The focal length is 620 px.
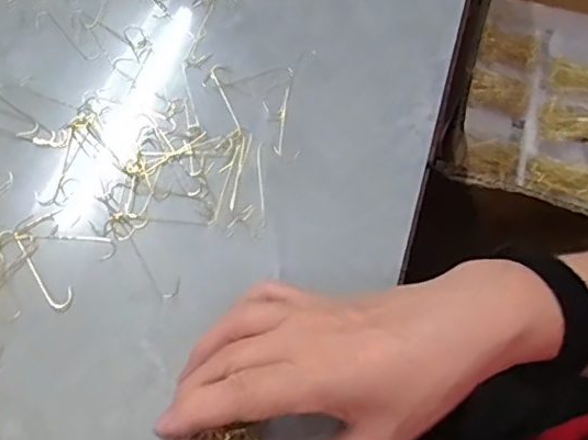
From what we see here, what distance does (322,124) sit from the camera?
41.4 cm

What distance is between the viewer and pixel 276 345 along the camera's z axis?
0.967ft

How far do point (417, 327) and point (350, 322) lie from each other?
0.031m

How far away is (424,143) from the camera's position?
410 millimetres

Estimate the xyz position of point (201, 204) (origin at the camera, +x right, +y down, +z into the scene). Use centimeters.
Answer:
(-5.8, -1.0, 38.0)

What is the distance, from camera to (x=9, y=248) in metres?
0.358

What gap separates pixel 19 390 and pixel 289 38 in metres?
0.289

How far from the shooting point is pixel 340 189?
0.397 m

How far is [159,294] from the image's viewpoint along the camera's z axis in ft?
1.165

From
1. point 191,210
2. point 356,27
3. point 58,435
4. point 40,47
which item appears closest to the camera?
point 58,435

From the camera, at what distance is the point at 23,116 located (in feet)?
1.312

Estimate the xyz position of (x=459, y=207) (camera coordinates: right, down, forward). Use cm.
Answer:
(16.0, -1.3, 61.3)

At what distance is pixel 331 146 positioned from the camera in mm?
409

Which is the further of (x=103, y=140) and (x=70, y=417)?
(x=103, y=140)

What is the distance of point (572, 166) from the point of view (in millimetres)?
663

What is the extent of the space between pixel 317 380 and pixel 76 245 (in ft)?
0.556

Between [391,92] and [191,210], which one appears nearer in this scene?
[191,210]

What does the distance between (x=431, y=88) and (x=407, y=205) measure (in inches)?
3.87

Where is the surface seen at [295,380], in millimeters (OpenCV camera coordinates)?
(0, 70, 283)

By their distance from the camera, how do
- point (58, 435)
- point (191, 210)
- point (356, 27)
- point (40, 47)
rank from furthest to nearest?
point (356, 27) → point (40, 47) → point (191, 210) → point (58, 435)

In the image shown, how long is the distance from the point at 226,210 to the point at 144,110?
0.095 m

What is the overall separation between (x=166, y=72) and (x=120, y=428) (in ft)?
0.758
